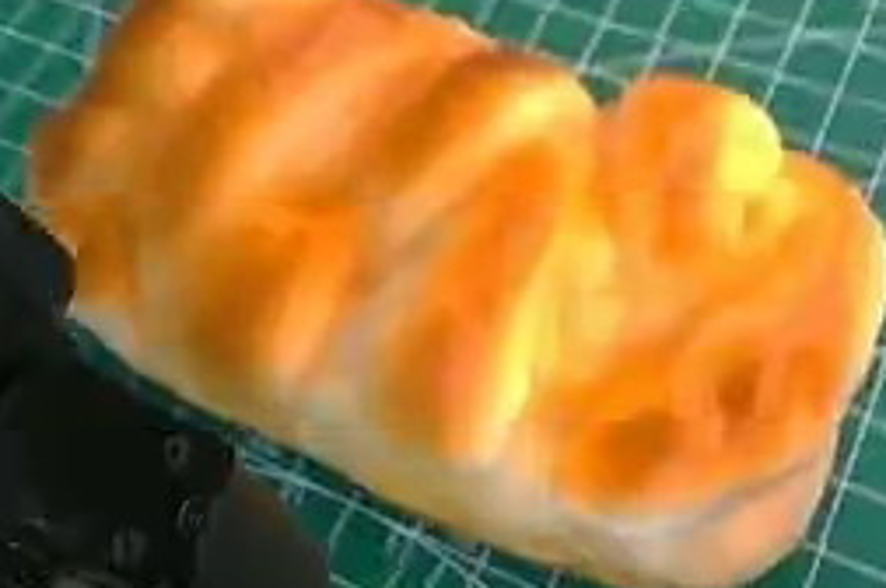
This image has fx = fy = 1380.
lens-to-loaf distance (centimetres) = 15.4
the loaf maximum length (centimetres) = 10.4
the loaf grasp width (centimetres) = 5.5
